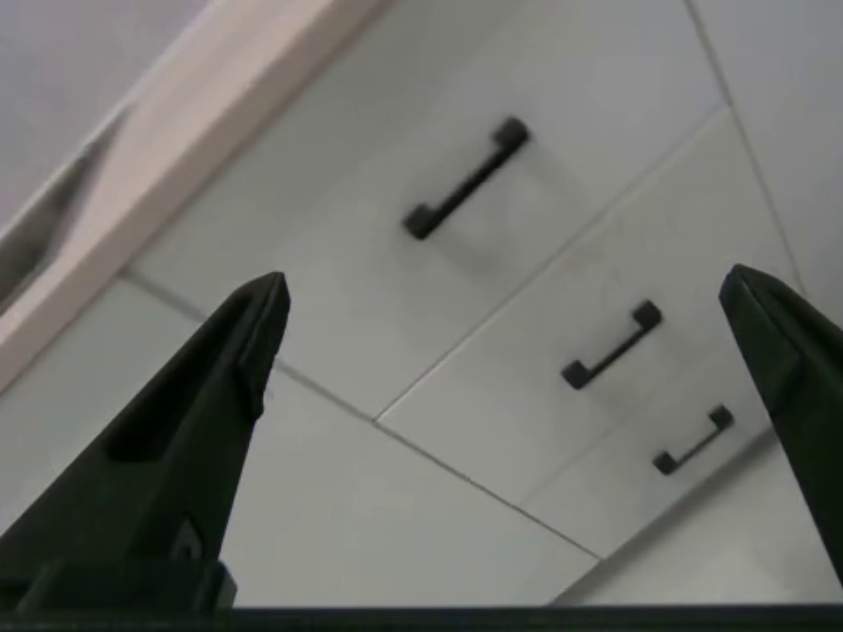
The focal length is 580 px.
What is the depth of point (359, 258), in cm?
38.4
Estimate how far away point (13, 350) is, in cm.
34.0
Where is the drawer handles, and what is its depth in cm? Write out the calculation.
Position in the image: (471, 183)
Endpoints: (410, 232), (524, 123)
Apparent size = sqrt((524 - 410)^2 + (232 - 123)^2) = 158 px
Physical size: about 10.1 cm
Depth = focal length * physical size / apparent size = 580 * 10.1 / 158 = 37.1 cm
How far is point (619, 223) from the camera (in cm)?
43.7
